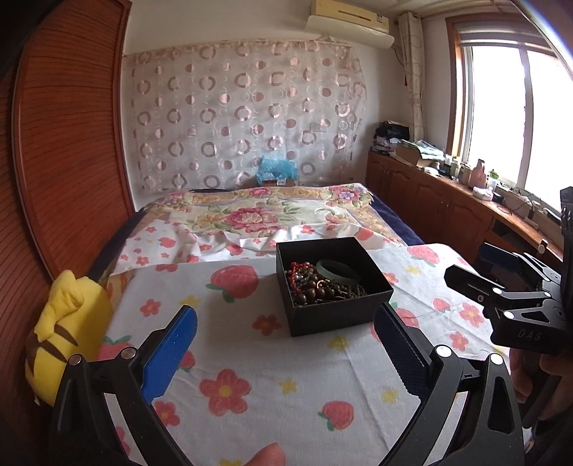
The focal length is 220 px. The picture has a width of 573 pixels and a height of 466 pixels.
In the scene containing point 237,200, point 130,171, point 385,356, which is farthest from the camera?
point 130,171

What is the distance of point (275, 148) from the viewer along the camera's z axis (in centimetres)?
194.7

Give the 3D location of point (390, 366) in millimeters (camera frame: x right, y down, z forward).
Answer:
(123, 144, 209)

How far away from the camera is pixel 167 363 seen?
0.072 metres

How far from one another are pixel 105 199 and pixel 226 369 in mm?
1047

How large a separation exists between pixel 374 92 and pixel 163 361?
248.3 centimetres

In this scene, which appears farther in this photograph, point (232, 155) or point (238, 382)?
point (232, 155)

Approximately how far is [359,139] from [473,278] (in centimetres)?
224.9

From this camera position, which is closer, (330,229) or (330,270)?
(330,270)

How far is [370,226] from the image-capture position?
107.9cm

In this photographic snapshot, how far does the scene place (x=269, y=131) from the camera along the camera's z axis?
1.845 m

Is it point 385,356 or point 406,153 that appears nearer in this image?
point 385,356

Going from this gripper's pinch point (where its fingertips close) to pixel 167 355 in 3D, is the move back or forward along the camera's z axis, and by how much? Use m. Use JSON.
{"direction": "back", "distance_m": 0.056}

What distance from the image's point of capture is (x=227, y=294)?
0.307m

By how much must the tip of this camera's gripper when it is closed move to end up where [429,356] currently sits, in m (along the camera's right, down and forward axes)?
(0.054, 0.007, -0.069)

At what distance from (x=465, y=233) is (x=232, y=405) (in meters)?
1.515

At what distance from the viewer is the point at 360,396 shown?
7.16 inches

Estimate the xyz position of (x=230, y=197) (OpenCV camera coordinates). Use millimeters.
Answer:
(-343, -285, 1315)

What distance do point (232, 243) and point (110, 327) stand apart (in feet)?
2.223

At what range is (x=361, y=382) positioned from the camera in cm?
19.6

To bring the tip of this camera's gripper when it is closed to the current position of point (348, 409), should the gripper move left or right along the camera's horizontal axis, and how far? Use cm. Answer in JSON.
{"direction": "right", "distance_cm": 6.3}

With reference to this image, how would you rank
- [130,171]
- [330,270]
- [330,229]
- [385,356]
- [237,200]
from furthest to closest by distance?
[130,171], [237,200], [330,229], [330,270], [385,356]

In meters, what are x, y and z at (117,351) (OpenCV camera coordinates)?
(-0.220, 0.140, 0.199)

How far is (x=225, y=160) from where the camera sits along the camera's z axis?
1.885 meters

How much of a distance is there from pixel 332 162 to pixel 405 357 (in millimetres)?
2195

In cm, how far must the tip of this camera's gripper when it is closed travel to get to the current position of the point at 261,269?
23.0

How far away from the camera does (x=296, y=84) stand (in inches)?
63.60
